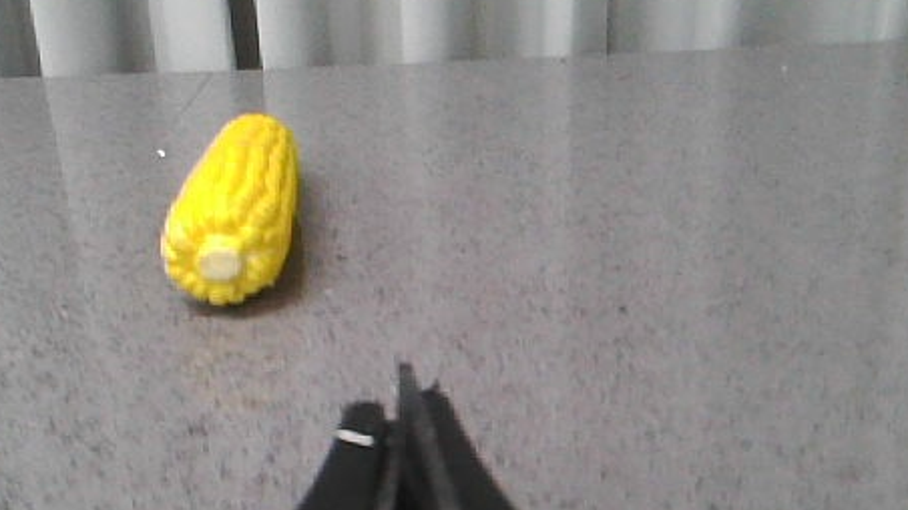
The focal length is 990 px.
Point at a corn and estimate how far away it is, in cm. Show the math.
Pixel: (225, 235)
Opposite edges: (182, 190), (293, 227)
Span in pixels = sqrt((293 - 182)^2 + (227 - 190)^2) = 117 px
Real span ≈ 4.9 cm
Distance = focal length * real span / span in pixels = 990 * 4.9 / 117 = 41.5 cm
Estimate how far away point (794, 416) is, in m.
0.31
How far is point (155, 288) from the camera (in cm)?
41.9
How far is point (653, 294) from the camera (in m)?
0.39
